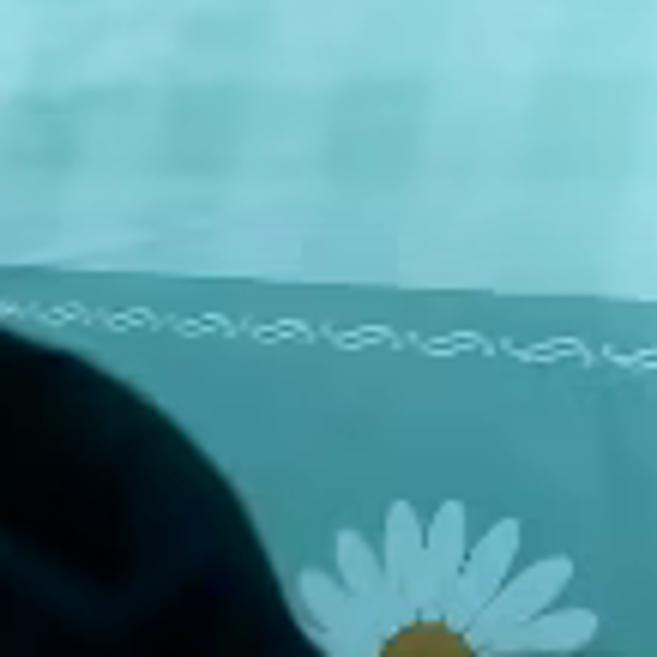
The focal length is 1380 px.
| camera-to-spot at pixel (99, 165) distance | 0.576 m |
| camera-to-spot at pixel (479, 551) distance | 0.460 m |
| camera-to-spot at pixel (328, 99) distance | 0.537 m |
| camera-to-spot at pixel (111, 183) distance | 0.572 m |
